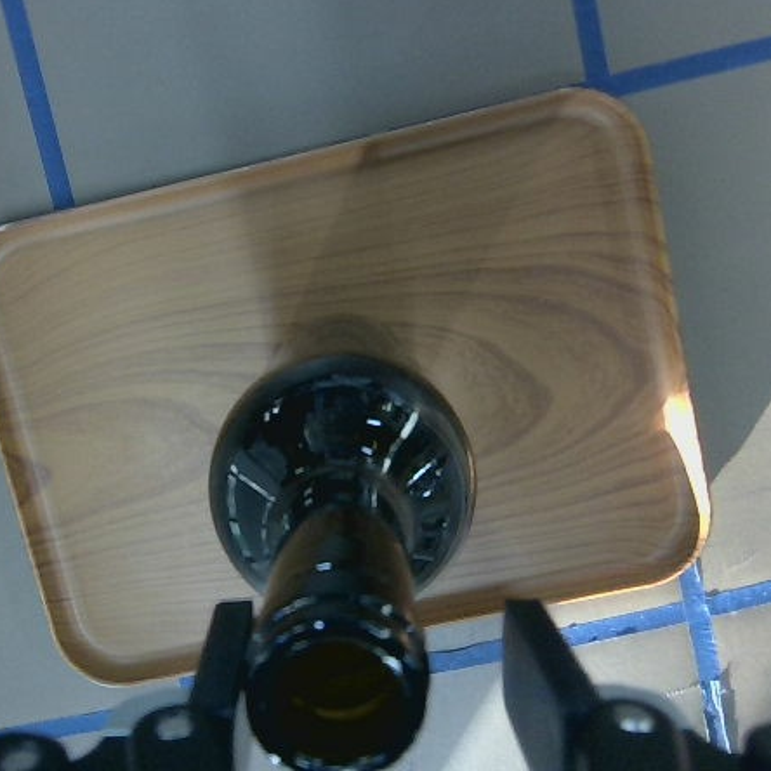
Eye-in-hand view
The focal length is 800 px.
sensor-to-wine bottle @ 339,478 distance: 0.182m.
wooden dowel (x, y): Wooden dowel not visible.
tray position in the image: 157,339
